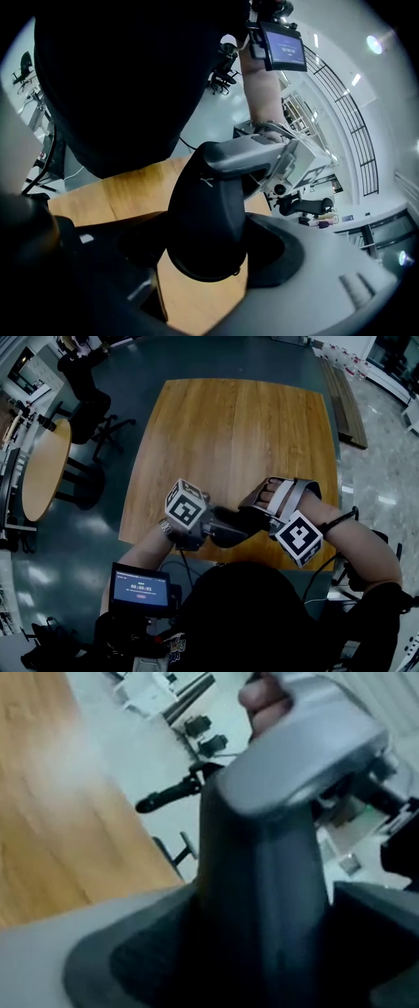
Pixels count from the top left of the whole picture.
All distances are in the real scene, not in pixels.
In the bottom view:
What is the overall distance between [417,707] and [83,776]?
224.9 centimetres

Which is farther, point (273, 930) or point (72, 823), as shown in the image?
point (72, 823)

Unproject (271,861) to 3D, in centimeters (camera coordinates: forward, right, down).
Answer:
(9.3, 2.4, 0.9)

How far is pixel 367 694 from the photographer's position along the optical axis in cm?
165.3

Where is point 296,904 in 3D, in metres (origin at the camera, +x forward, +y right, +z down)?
(0.089, 0.033, 0.027)

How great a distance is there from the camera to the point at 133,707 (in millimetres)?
3342

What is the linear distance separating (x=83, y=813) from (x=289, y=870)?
0.44 meters

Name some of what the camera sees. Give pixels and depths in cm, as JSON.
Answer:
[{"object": "case", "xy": [275, 888], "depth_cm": 9.1}]

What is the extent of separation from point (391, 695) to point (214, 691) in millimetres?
3222

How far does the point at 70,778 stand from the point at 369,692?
2555mm

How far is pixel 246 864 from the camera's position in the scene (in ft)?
0.31

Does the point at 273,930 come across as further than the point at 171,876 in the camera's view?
No

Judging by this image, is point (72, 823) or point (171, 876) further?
point (171, 876)

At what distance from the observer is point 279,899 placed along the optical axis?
0.293 feet

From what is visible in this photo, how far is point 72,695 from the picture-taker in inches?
20.28

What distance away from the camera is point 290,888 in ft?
0.30

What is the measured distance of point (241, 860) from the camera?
9.6 cm

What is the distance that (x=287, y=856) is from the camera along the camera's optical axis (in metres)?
0.09
